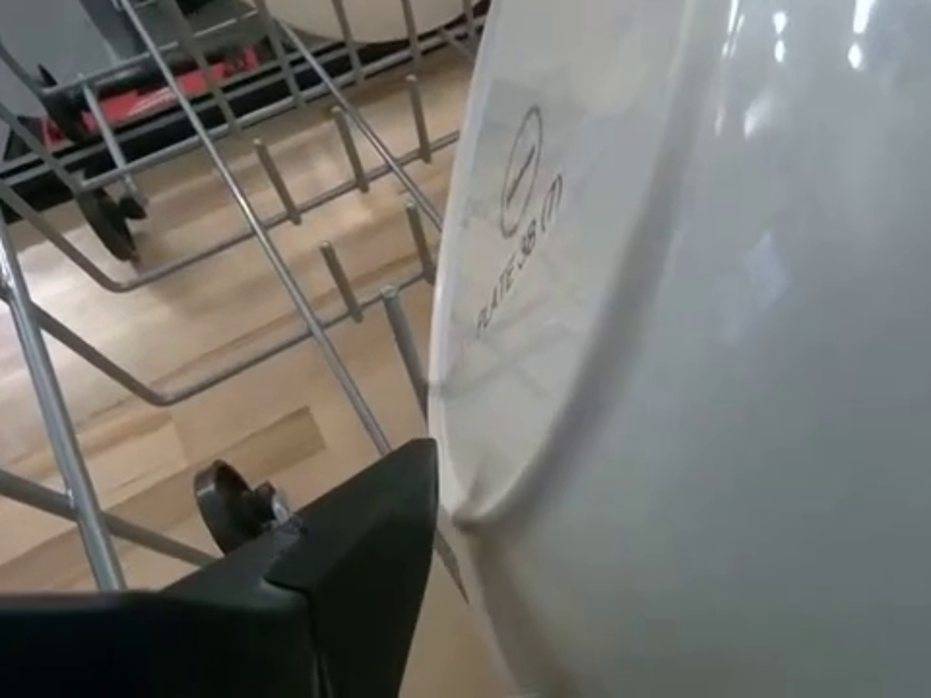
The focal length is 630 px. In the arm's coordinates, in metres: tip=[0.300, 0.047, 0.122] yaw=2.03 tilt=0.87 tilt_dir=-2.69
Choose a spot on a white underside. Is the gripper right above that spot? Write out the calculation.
White underside: pixel (833, 349)
Going straight down, the gripper lands at: (553, 594)
Offset right in the image ≈ 0.018 m
Offset up in the image ≈ -0.009 m (measured parallel to the ground, though from here the point appears above the landing spot)
Image right, in the arm's axes = (cos(yaw), sin(yaw)) = (cos(2.03), sin(2.03)) = (-0.443, 0.896)
Image up, in the arm's axes = (-sin(yaw), cos(yaw)) = (-0.896, -0.443)
Move = offset right · image right + offset up · image up = 0.018 · (-0.443, 0.896) + (-0.009) · (-0.896, -0.443) = (0.000, 0.020) m
Goal = tip + move = (0.300, 0.047) + (0.000, 0.020) = (0.300, 0.067) m
Length of the move = √(0.000² + 0.020²) = 0.02000 m
Lined up (within 0.02 m)? 0.02000 ≥ 0.02, so no
